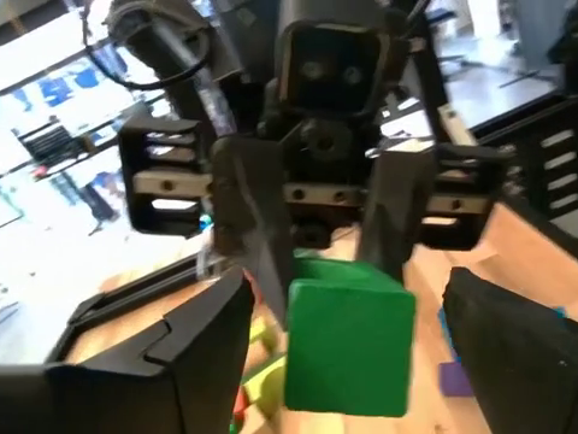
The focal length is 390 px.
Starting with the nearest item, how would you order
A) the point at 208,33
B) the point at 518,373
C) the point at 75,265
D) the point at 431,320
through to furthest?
the point at 518,373 < the point at 208,33 < the point at 431,320 < the point at 75,265

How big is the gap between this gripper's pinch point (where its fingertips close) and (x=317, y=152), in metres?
0.098

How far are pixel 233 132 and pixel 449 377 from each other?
0.886ft

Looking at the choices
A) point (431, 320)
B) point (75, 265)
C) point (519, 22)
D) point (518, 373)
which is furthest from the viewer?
point (75, 265)

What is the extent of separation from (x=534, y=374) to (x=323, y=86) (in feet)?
0.490

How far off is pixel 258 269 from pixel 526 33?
10.735 feet

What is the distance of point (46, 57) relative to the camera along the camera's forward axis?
12.538ft

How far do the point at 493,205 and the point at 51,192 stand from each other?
455.5cm

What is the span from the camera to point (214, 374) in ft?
0.250

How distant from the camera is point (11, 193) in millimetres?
4001

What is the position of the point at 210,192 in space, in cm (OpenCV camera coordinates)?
(-3.7, -1.2, 18.8)

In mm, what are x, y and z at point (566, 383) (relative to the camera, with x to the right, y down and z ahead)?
(44, 26, 59)

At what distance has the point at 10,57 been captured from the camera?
3.795 meters

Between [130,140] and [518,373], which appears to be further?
[130,140]

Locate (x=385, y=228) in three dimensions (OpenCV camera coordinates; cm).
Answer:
(3.8, 0.4, 15.0)

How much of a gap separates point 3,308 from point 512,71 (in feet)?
15.760

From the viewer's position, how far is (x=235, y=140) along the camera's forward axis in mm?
163

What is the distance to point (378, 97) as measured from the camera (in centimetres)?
18.8

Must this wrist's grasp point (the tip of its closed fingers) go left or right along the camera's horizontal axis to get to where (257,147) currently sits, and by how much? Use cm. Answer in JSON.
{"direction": "left", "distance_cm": 2.9}

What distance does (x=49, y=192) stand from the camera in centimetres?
401.0

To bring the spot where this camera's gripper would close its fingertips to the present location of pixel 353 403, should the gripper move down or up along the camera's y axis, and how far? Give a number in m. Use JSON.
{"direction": "down", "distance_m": 0.024}

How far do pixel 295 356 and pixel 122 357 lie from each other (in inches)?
1.69

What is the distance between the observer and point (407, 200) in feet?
0.533

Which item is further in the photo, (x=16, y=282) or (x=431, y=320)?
(x=16, y=282)

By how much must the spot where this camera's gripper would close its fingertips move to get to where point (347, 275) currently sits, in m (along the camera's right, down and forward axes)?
(0.002, -0.002, 0.012)

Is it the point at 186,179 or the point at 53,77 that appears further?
the point at 53,77

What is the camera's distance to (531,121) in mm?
602
